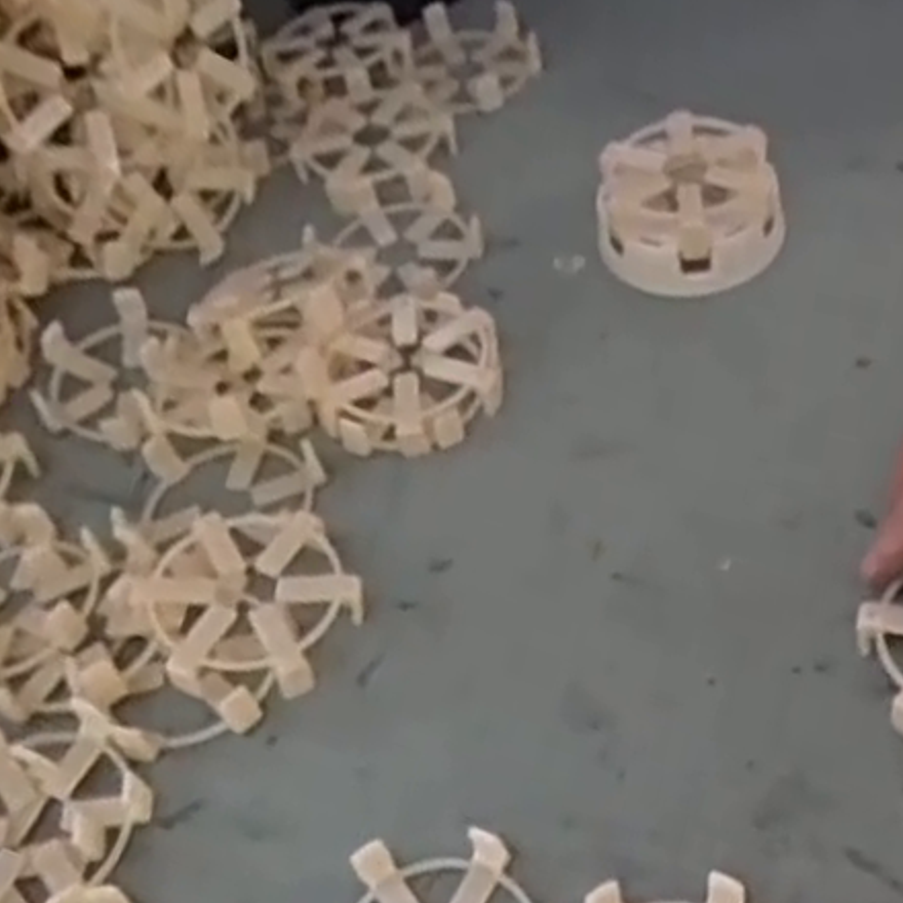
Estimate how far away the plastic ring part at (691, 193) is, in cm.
50.6
